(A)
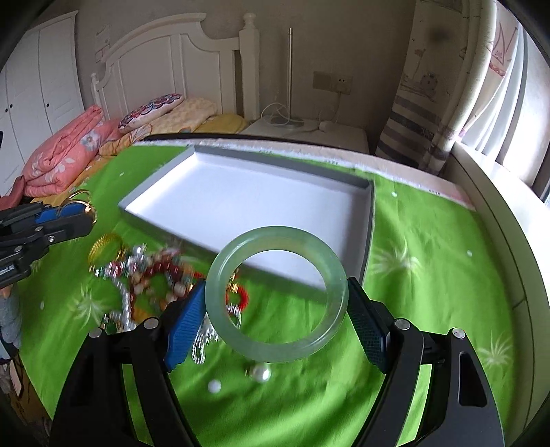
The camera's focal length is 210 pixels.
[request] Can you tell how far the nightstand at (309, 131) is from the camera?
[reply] Close to 80.5 centimetres.
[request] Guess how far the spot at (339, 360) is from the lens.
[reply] Roughly 13.5 centimetres.
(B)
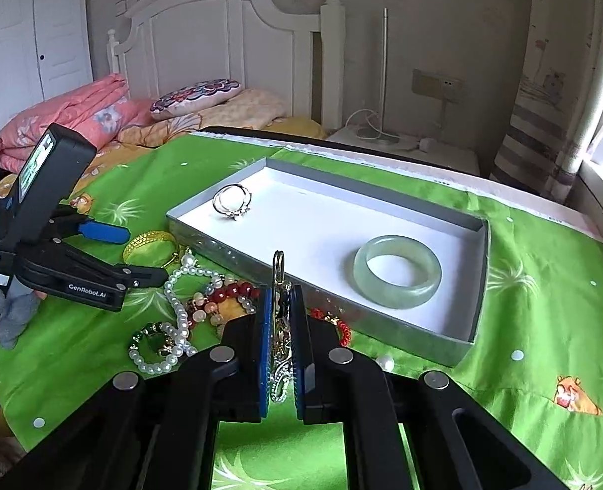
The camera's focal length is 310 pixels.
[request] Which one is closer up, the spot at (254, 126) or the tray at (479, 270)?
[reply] That would be the tray at (479, 270).
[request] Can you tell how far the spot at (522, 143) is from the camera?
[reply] Looks like 60.7 centimetres.
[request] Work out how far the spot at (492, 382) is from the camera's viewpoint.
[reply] Roughly 17.0 centimetres from the viewpoint.
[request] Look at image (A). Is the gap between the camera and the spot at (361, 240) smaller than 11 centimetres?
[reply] No
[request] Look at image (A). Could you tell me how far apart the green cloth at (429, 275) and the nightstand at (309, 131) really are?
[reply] Best guess: 76.8 centimetres.
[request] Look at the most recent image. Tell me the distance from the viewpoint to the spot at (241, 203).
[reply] 34.2 centimetres or so.
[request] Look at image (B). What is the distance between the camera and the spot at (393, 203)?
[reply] Around 33.6 centimetres.
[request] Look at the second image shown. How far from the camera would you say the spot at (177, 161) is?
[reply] 47.1 centimetres.
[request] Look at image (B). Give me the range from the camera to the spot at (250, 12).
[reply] 97.7 centimetres from the camera.
